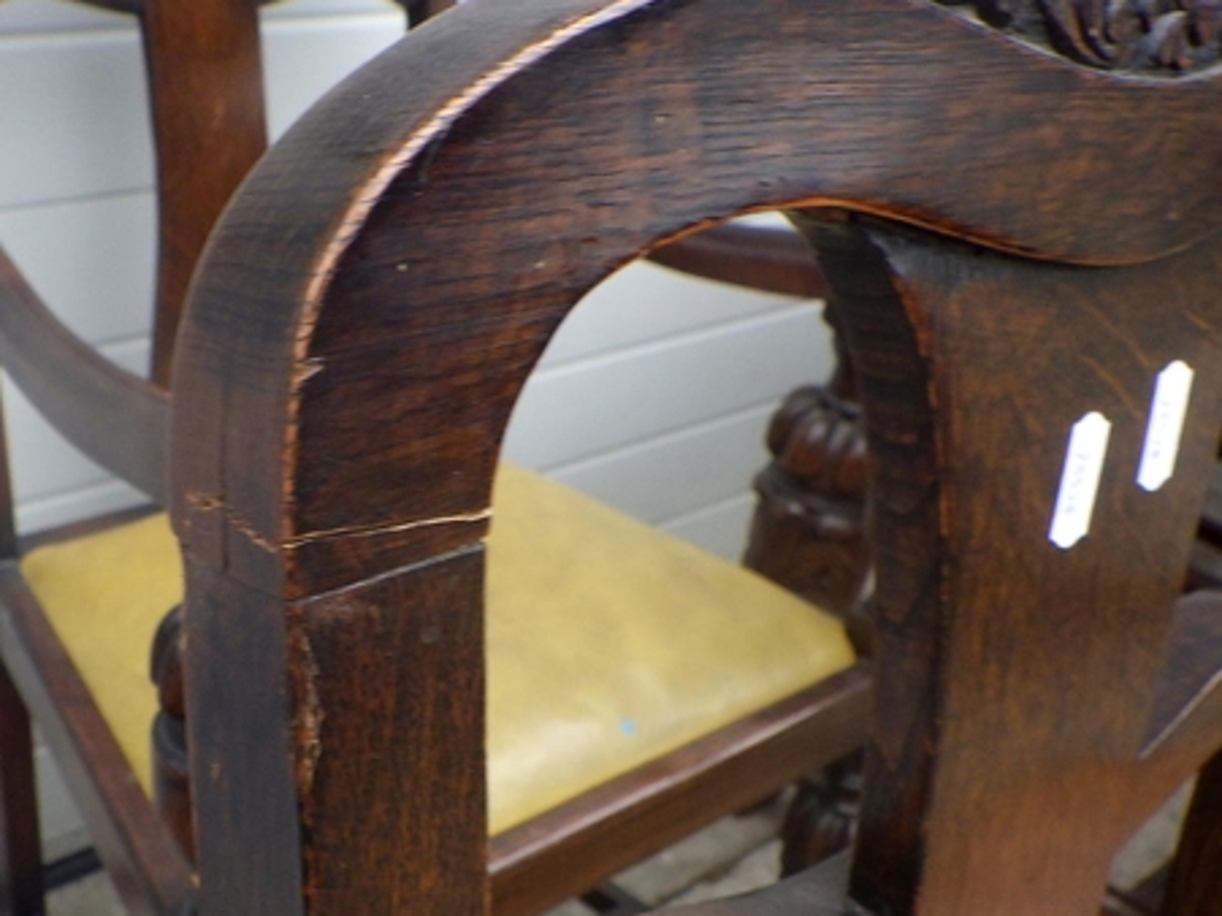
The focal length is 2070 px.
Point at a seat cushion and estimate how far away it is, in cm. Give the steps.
Location: (551, 638)
Opposite edges: (47, 613), (852, 654)
Size in the image = √((852 − 47)² + (654 − 613)²) = 806 px
Real size ≈ 51.7 cm
Depth = focal length × real size ÷ size in the image = 2070 × 51.7 ÷ 806 = 132.8 cm
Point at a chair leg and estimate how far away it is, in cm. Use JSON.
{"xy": [12, 811], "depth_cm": 157.3}
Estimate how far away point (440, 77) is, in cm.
74.6
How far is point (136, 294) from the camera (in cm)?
163.8
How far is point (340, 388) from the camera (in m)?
0.750
